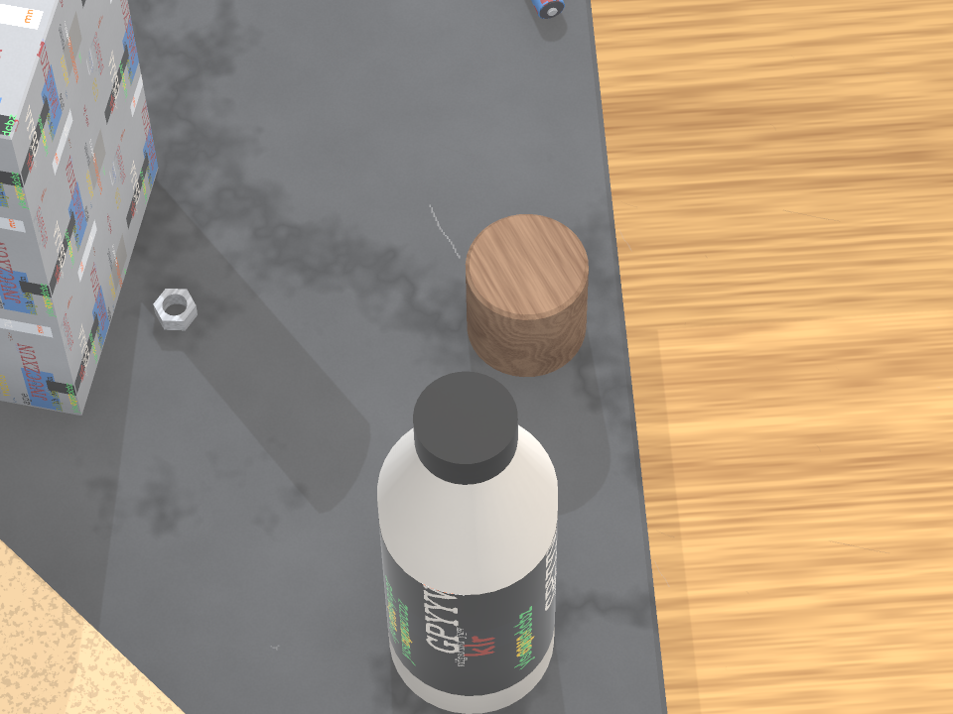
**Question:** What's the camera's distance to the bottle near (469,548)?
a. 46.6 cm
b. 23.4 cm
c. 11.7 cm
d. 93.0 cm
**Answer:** d

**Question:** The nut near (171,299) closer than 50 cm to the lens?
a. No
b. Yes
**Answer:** a

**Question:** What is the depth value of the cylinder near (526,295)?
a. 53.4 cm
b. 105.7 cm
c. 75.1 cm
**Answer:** b

